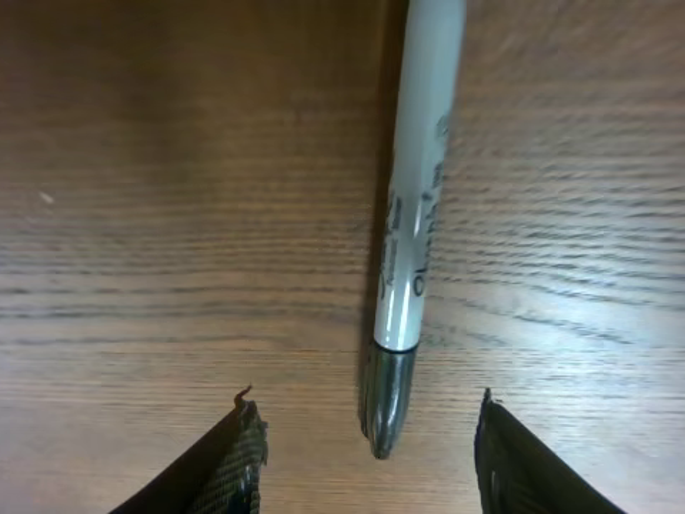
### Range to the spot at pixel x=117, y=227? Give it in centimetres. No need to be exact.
13

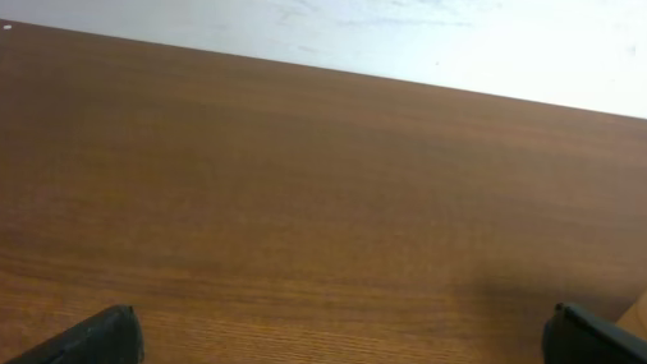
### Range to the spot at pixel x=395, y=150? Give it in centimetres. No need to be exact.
46

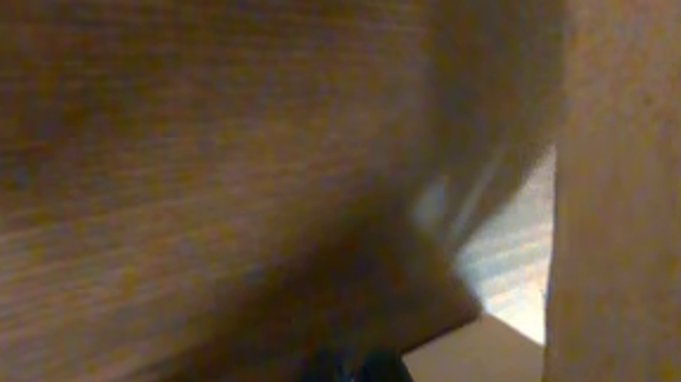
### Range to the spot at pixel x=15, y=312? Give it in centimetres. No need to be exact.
12

